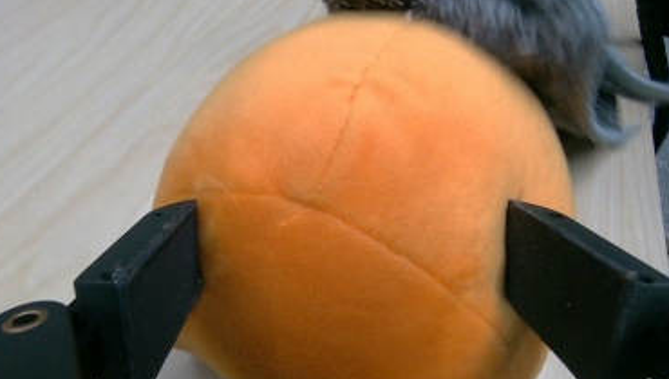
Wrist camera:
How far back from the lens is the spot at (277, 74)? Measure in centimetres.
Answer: 9.1 cm.
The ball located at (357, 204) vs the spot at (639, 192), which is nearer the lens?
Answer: The ball located at (357, 204).
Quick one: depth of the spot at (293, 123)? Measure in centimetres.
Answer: 8.4 cm.
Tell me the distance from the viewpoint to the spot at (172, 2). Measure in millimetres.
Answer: 301 mm.
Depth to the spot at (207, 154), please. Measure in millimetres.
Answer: 89 mm.
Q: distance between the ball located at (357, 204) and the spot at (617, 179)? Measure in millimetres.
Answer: 184 mm.
